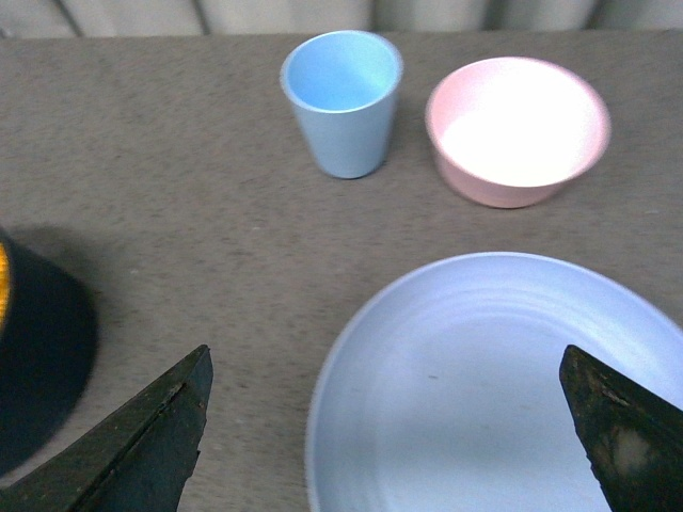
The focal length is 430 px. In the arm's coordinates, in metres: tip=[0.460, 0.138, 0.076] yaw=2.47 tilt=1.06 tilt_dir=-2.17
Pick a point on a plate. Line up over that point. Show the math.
Plate: pixel (440, 413)
Going straight down, the gripper lands at: (391, 446)
Error right in the image: about 0.029 m
Error up in the image: about 0.018 m
Image right, in the arm's axes = (cos(yaw), sin(yaw)) = (cos(2.47), sin(2.47)) = (-0.783, 0.622)
Image up, in the arm's axes = (-sin(yaw), cos(yaw)) = (-0.622, -0.783)
Move = error right * image right + error up * image up = 0.029 * (-0.783, 0.622) + 0.018 * (-0.622, -0.783) = (-0.034, 0.004) m
Target = tip + move = (0.460, 0.138) + (-0.034, 0.004) = (0.426, 0.142) m
Length of the move = sqrt((-0.034)^2 + 0.004^2) = 0.034 m
Lined up before moving (within 0.02 m)? 0.034 >= 0.02, so no
